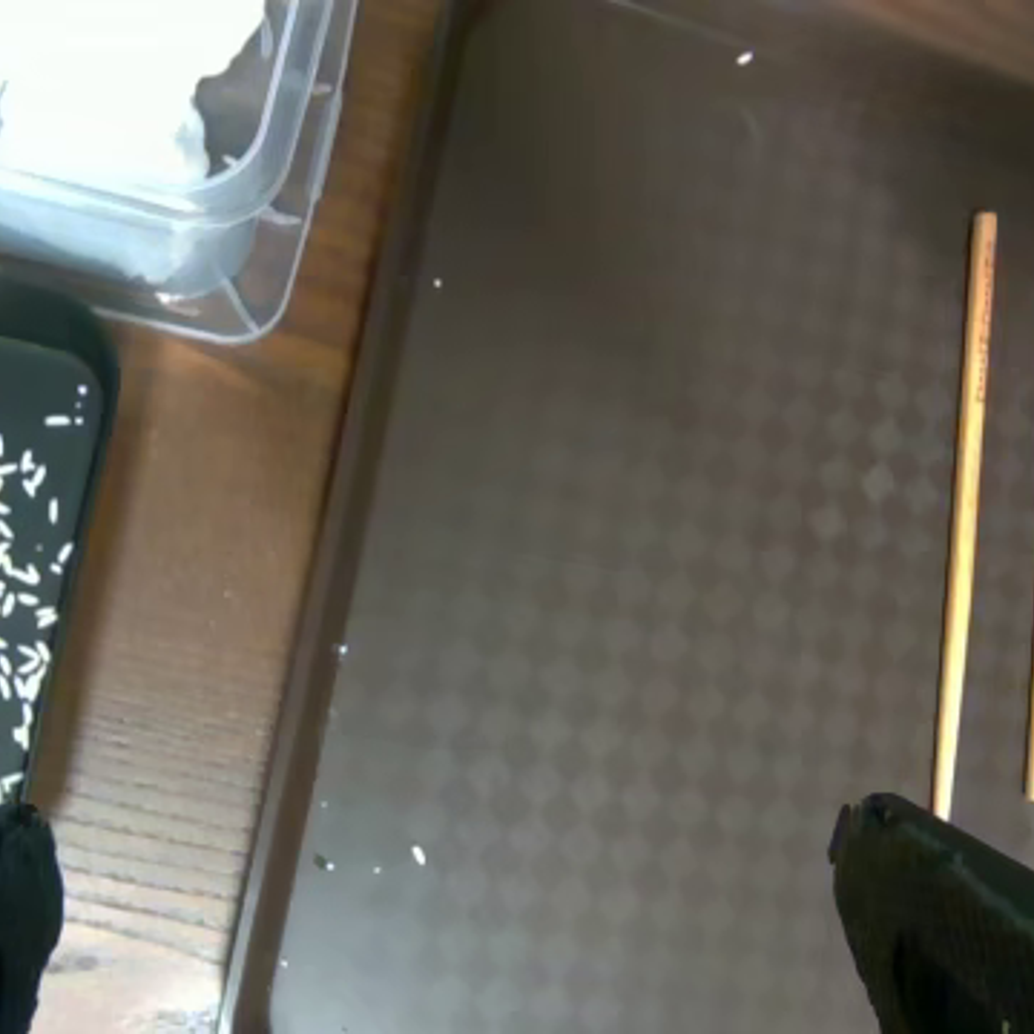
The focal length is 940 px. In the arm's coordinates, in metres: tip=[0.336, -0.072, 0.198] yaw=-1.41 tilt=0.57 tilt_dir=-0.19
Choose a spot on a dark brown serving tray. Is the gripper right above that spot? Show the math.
Dark brown serving tray: at (616, 662)
Spot straight below the gripper: (293, 674)
Error right in the image ~ 0.108 m
Error up in the image ~ 0.003 m
Image right, in the arm's axes = (cos(yaw), sin(yaw)) = (cos(-1.41), sin(-1.41)) = (0.160, -0.987)
Image up, in the arm's axes = (-sin(yaw), cos(yaw)) = (0.987, 0.160)
Move = error right * image right + error up * image up = 0.108 * (0.160, -0.987) + 0.003 * (0.987, 0.160) = (0.020, -0.106) m
Goal = tip + move = (0.336, -0.072) + (0.020, -0.106) = (0.356, -0.178) m
Length of the move = sqrt(0.020**2 + (-0.106)**2) = 0.108 m
Lined up (within 0.02 m)? 0.108 >= 0.02, so no
